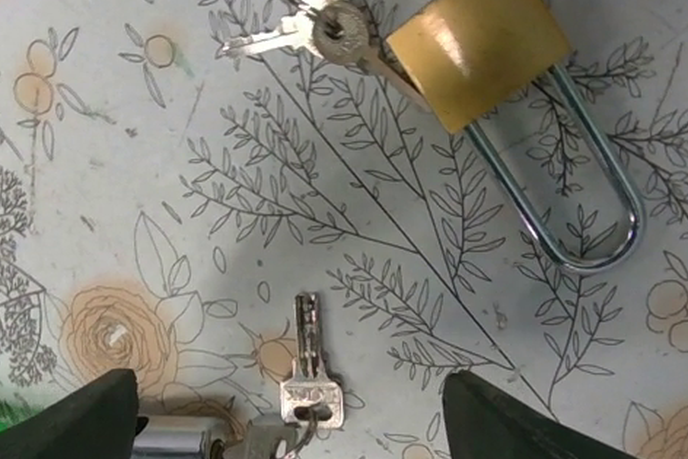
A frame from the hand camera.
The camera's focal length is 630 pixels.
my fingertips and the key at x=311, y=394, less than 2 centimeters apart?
nope

